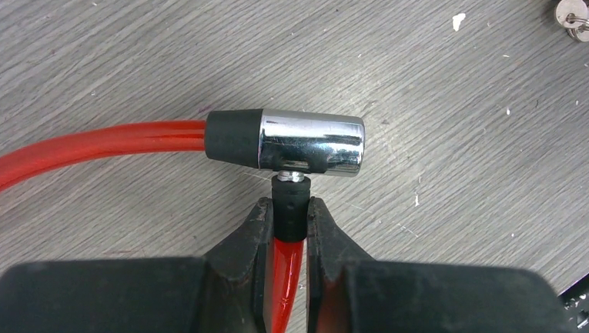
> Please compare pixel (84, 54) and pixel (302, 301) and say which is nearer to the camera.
pixel (84, 54)
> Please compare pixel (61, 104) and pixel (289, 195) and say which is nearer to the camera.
pixel (289, 195)
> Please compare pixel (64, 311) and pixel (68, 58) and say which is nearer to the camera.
pixel (64, 311)
